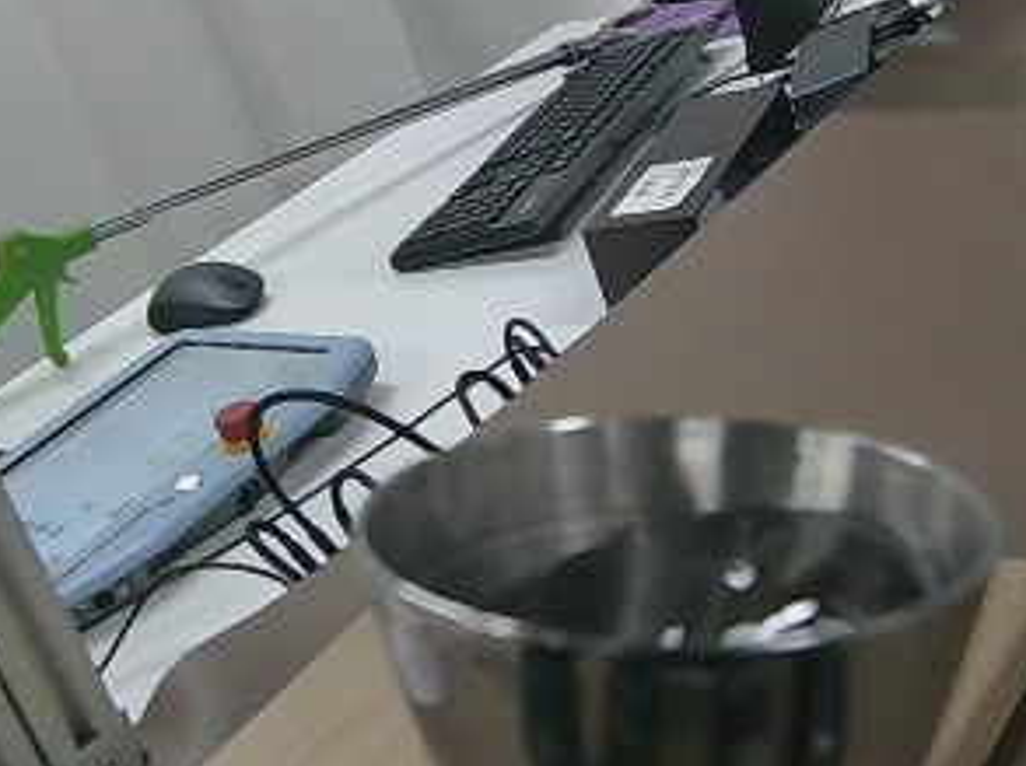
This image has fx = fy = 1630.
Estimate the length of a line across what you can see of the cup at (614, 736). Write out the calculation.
True size ≈ 3.4 cm
Endpoints: (425, 736), (933, 736)
Apparent size = 933 - 425 = 508 px
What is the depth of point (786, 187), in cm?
89.7
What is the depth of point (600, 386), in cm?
74.5
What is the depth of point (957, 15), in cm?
108.6
